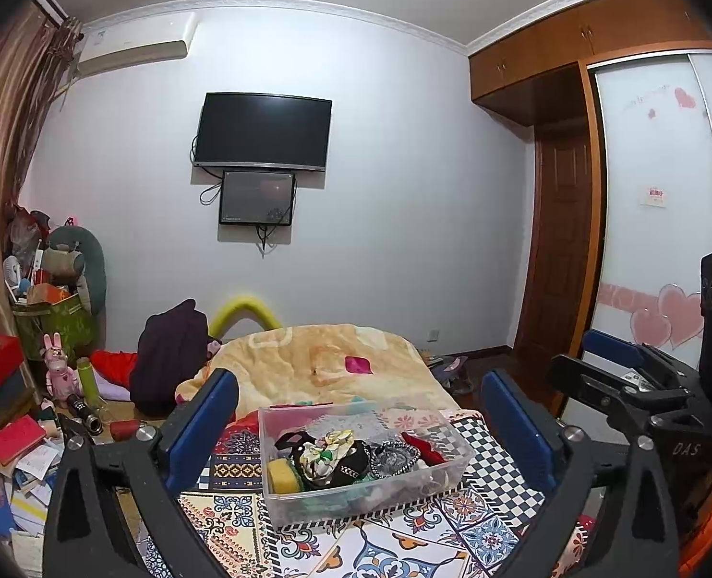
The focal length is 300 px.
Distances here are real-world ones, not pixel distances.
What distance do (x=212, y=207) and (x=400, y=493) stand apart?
159.1 centimetres

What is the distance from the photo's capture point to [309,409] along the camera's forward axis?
40.1 centimetres

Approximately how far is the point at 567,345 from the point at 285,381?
1997 millimetres

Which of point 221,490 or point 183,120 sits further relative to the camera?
point 183,120

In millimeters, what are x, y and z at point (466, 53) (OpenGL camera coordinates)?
(877, 1892, -1686)

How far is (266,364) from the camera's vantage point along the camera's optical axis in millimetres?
861

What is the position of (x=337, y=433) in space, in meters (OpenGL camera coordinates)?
(-0.024, -0.189, -0.353)

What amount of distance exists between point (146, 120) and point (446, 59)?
2113 millimetres

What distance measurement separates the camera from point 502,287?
2.236m

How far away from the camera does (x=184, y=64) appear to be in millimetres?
1159

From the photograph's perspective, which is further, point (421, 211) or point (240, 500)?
point (421, 211)

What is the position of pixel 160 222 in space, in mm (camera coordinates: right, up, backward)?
(-1096, 369, -1357)

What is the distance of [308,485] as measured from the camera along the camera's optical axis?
29.7 centimetres

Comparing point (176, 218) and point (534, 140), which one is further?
point (534, 140)

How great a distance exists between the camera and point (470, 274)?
2.087 meters

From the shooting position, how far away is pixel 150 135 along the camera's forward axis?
121.5cm

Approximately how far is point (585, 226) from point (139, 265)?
2.887 m

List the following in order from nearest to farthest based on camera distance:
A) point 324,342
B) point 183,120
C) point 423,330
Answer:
1. point 324,342
2. point 183,120
3. point 423,330

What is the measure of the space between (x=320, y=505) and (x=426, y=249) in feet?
5.933

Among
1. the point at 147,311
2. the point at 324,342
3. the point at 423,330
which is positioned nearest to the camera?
the point at 324,342

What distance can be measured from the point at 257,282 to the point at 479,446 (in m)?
1.462

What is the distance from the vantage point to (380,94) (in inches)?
62.64

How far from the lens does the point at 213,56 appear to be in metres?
1.209
